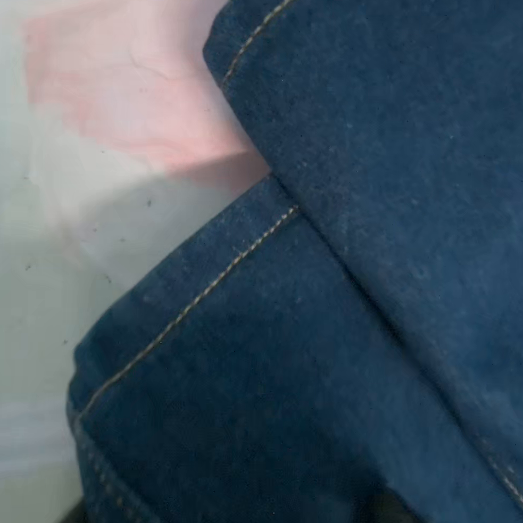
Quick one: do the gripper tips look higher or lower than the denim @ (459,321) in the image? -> lower
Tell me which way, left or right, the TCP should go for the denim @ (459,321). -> right
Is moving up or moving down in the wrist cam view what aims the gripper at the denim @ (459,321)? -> up
